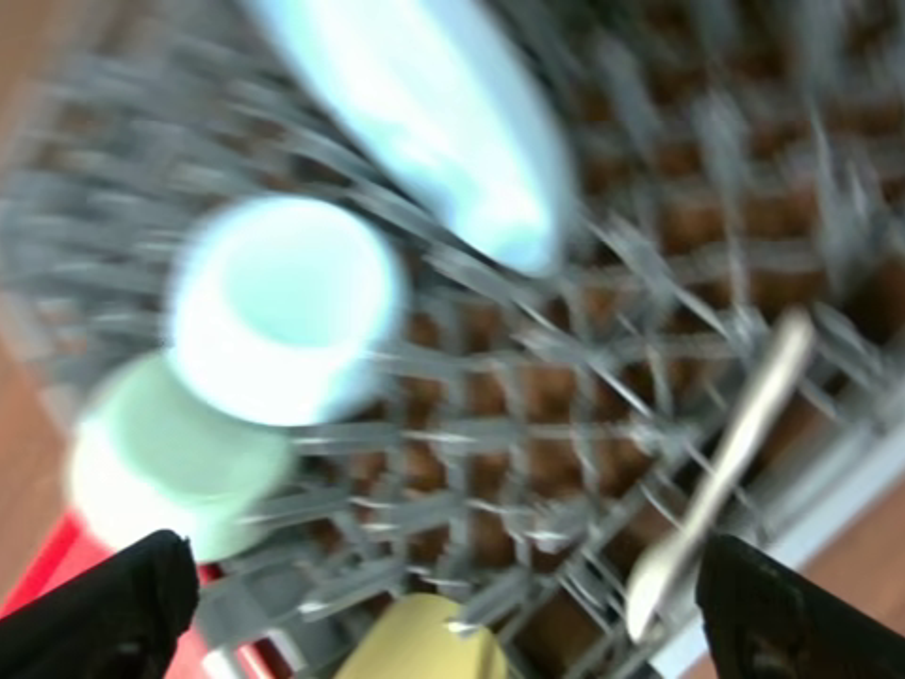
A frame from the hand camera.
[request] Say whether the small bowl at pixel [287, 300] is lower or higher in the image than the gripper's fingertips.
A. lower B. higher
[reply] B
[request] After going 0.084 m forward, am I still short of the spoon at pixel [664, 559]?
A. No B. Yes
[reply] B
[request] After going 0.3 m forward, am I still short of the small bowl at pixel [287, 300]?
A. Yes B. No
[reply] B
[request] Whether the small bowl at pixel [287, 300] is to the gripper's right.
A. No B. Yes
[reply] A
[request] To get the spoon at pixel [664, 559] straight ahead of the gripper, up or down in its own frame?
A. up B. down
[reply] B
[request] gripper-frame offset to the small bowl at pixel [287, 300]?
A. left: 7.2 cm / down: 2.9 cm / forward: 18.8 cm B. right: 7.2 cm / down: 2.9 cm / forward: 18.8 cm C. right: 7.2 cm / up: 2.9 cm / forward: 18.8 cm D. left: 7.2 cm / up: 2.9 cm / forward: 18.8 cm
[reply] A
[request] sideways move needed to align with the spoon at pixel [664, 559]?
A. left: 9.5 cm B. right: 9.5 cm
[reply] B
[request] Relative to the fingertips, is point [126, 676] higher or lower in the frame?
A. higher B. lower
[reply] B
